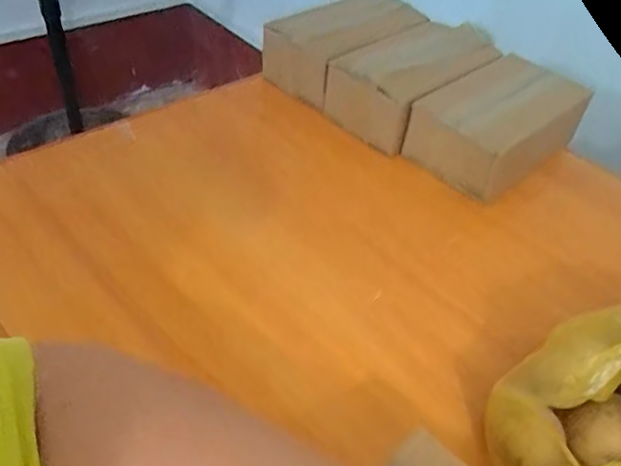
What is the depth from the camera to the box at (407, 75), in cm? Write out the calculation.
Edge pixels: (351, 134), (468, 24)
Physical size across the line of sight ≈ 19.6 cm
Size in the image = sqrt((468 - 351)^2 + (134 - 24)^2) = 161 px
Focal length ≈ 570 px
Distance from the camera = focal length * physical size / size in the image = 570 * 19.6 / 161 = 69.4 cm
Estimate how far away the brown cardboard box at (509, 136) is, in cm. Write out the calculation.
Edge pixels: (432, 92), (553, 153)
Physical size across the line of sight ≈ 15.4 cm
Size in the image = sqrt((553 - 432)^2 + (153 - 92)^2) = 136 px
Distance from the camera = focal length * physical size / size in the image = 570 * 15.4 / 136 = 64.5 cm
